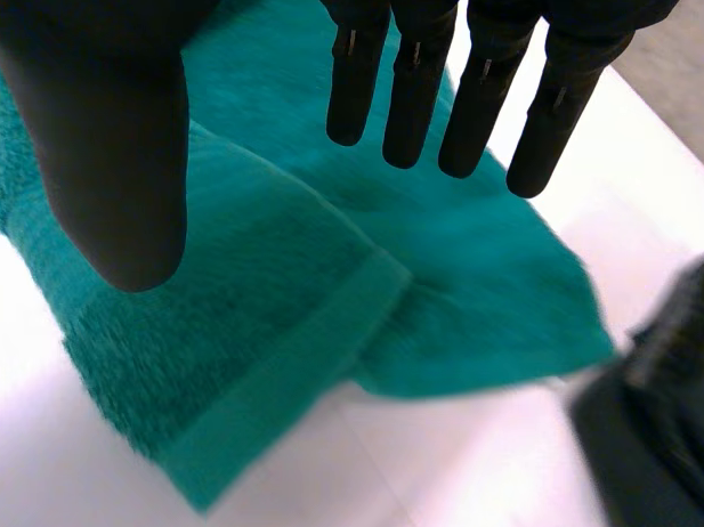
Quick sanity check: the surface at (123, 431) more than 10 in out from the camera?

No

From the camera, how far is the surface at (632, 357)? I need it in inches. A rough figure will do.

10 in

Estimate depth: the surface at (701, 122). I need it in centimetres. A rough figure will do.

49 cm

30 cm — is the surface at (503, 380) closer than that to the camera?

Yes

